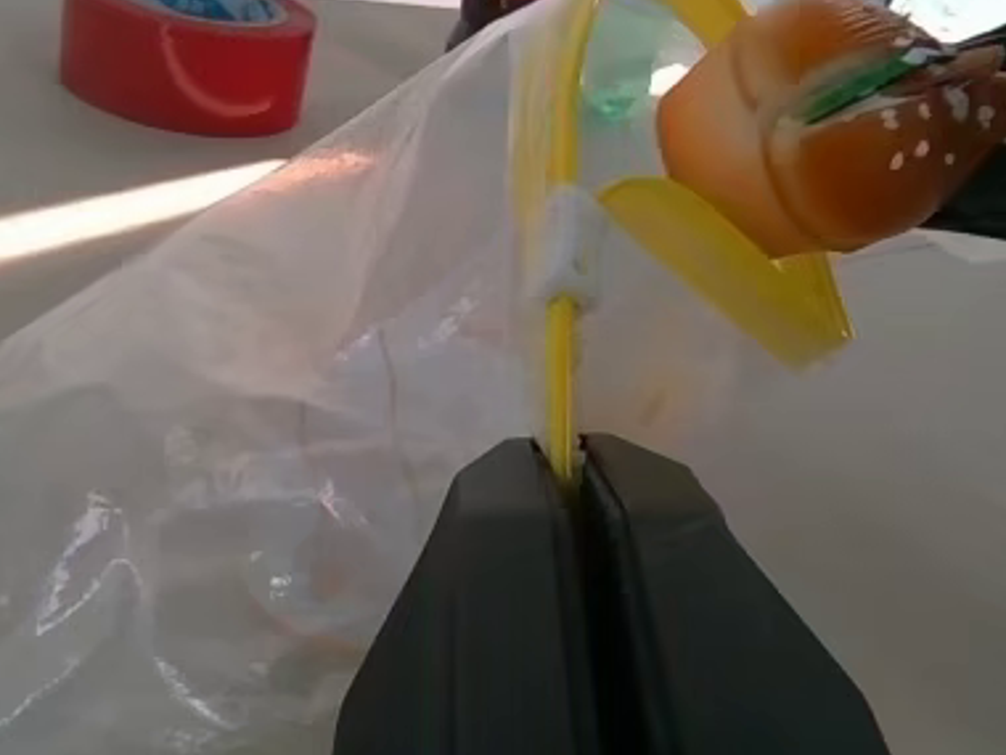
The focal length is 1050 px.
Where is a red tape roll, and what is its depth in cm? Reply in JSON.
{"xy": [176, 49], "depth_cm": 44.4}
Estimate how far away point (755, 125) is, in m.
0.152
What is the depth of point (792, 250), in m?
0.151
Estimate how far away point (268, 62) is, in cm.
46.1
